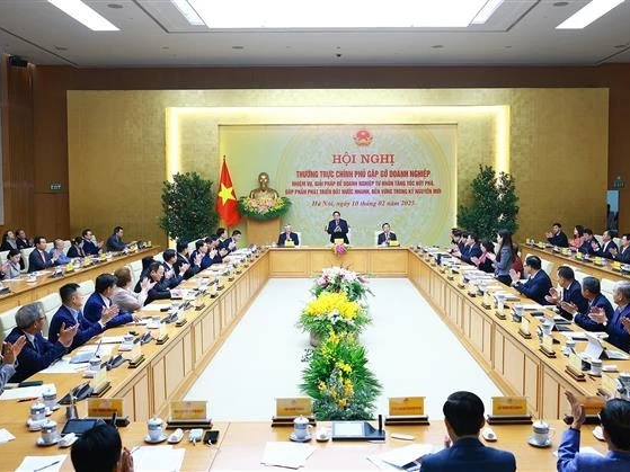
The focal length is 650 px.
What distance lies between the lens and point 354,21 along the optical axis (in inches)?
414

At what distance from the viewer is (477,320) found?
249 inches

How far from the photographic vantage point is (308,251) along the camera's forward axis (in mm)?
11862

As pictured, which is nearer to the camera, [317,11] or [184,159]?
[317,11]

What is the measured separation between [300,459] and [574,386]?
1.71 meters

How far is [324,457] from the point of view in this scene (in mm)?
2824

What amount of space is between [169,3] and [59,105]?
20.4 ft

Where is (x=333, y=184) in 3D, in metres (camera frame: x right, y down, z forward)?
(0.39, -1.13, 14.26)

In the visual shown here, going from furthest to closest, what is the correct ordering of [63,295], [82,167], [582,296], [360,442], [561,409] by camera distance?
[82,167]
[582,296]
[63,295]
[561,409]
[360,442]

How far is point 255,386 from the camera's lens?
5.71 metres

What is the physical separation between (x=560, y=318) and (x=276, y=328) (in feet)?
12.1

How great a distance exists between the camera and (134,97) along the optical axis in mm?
14000

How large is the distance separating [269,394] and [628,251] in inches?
256

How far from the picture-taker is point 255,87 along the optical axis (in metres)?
14.4

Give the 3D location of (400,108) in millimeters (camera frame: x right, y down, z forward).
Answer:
(1844, -2741, 14025)

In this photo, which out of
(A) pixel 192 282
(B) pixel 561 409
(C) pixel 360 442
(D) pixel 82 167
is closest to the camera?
(C) pixel 360 442

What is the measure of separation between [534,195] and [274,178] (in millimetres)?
5616

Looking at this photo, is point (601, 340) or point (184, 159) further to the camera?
point (184, 159)

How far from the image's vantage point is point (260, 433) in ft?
10.3

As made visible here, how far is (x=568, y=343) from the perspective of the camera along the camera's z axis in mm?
4302

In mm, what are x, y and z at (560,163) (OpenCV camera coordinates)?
(5237, -1538, 13781)

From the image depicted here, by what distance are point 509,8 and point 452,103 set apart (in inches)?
164

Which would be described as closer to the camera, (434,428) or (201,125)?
(434,428)
